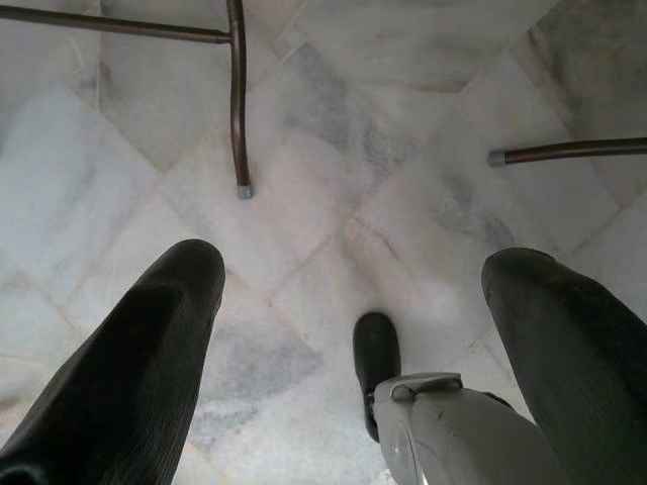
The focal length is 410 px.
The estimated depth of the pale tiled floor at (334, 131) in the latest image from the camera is 26.2 in.
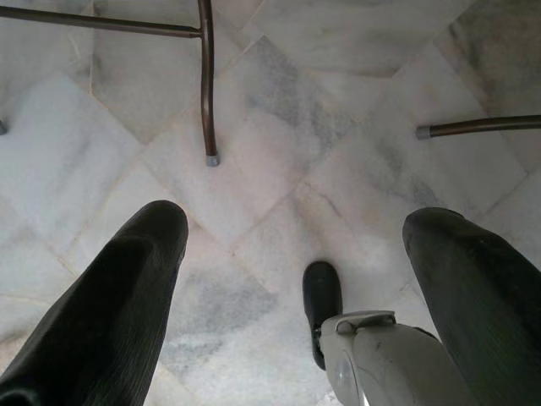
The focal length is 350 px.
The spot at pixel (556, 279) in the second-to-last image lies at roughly 3.1 in from the camera.
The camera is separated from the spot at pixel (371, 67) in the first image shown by 26.4 in.
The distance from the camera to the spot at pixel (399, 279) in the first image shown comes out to 25.4 in.
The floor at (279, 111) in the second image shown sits 26.4 in from the camera.
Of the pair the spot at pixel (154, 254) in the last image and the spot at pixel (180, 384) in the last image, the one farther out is the spot at pixel (180, 384) in the last image.
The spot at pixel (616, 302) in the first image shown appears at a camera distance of 2.8 in.
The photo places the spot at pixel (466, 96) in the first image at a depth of 26.1 in.
